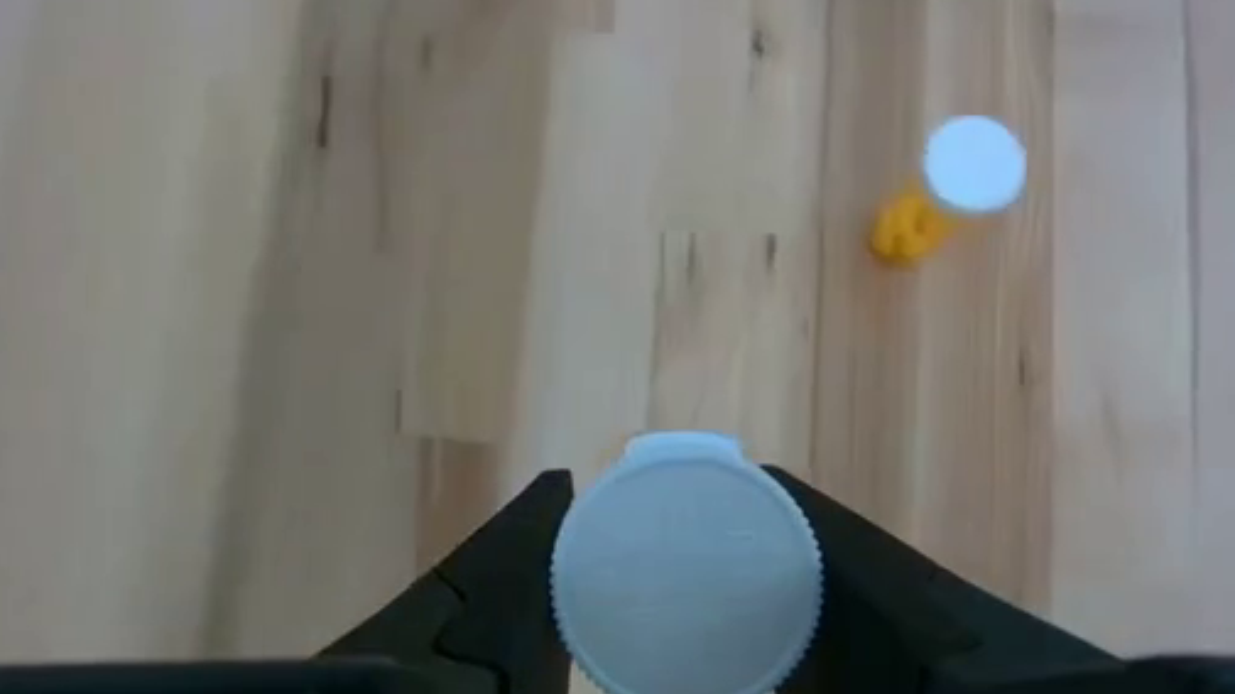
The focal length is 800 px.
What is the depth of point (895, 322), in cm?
26.4
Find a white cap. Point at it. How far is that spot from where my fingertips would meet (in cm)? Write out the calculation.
Where the fingertips would meet: at (657, 507), depth ≈ 11.0 cm
White cap: at (687, 555), depth ≈ 7.6 cm
Ahead = object depth - fingertip depth = 7.6 - 11.0 = -3.4 cm
Right of the fingertips ≈ 0.0 cm
Down from the fingertips ≈ -0.1 cm
Total distance = sqrt(ahead^2 + right^2 + down^2) = sqrt((-3.4)^2 + 0.0^2 + (-0.1)^2) = 3.4 cm
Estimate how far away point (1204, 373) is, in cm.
25.6
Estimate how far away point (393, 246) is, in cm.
27.7
